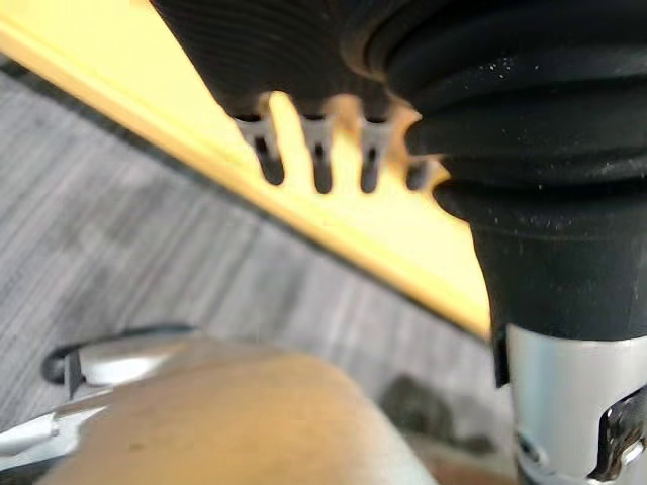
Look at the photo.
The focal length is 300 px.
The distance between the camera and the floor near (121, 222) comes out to 45.6 centimetres.
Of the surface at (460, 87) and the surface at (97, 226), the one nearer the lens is the surface at (460, 87).
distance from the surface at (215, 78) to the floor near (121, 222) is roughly 46.0 centimetres
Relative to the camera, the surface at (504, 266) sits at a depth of 6.9 centimetres.
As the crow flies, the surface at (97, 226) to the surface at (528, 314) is 53.5 centimetres.
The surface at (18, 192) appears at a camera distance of 40.4 centimetres.
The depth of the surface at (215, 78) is 9.0 centimetres.
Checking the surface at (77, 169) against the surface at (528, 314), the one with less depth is the surface at (528, 314).
